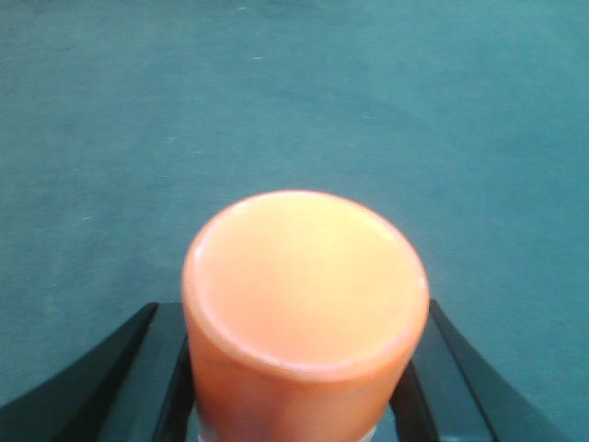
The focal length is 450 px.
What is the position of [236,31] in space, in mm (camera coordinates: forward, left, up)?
(645, 68, 239)

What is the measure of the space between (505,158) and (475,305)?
19.5 centimetres

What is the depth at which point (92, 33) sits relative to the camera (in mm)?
629

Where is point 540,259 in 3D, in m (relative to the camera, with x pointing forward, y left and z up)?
(0.447, -0.249, -0.056)

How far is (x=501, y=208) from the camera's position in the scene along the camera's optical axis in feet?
1.58

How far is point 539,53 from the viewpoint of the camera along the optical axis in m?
0.64

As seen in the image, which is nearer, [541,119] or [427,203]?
[427,203]

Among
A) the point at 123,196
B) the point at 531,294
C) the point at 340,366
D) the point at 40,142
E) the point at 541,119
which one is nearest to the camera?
the point at 340,366

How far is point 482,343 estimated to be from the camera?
15.56 inches

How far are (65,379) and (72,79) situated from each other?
574 mm

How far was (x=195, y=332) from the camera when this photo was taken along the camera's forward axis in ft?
0.25

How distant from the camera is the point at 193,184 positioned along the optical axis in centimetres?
47.9

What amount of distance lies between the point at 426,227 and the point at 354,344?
411mm

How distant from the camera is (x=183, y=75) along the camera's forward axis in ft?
1.92

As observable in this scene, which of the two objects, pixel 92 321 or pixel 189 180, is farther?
pixel 189 180

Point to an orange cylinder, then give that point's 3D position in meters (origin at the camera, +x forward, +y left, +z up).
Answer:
[304, 277], at (0.081, -0.004, -0.014)

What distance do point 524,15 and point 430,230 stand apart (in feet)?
1.47

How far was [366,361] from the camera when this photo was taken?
0.07 m
